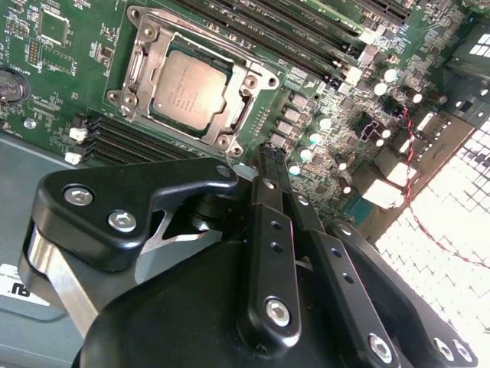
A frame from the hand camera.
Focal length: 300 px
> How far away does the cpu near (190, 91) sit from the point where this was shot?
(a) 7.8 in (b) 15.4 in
a
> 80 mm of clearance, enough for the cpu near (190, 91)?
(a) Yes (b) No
a
